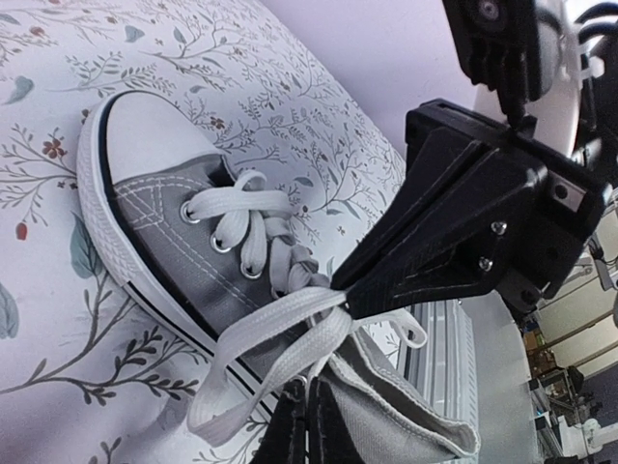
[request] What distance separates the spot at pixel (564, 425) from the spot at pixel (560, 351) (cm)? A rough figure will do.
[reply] Best guess: 452 centimeters.
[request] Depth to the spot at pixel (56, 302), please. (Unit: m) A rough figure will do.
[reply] Close to 0.10 meters.
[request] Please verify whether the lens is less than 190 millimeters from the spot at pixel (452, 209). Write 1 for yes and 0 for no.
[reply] 1
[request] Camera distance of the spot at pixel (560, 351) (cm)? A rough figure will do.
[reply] Roughly 368 centimeters.
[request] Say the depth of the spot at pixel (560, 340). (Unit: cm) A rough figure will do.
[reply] About 371 centimeters from the camera.
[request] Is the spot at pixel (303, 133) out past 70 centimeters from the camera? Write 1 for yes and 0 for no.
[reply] 0
